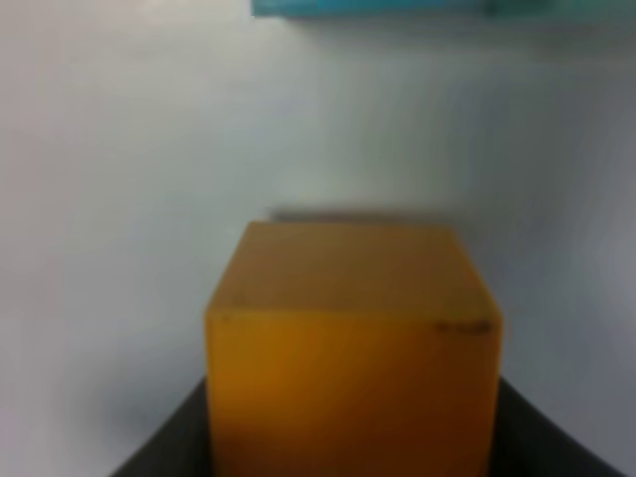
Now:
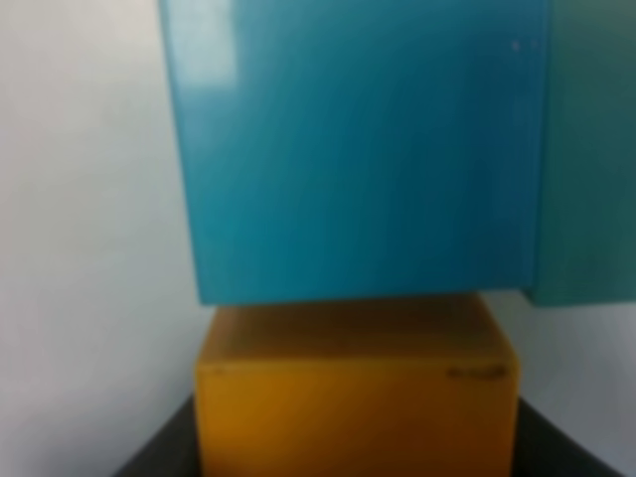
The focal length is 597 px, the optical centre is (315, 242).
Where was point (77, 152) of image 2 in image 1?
out of view
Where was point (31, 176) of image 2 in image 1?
out of view
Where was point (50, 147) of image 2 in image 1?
out of view
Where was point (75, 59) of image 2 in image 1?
out of view
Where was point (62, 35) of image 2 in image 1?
out of view
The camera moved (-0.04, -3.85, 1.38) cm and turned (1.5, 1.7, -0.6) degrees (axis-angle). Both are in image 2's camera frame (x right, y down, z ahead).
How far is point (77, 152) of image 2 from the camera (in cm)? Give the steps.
Match in image 1: out of view, so can't triangulate
Depth ≈ 10.2 cm
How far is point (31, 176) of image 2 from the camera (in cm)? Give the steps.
Match in image 1: out of view, so can't triangulate
Depth ≈ 10.3 cm
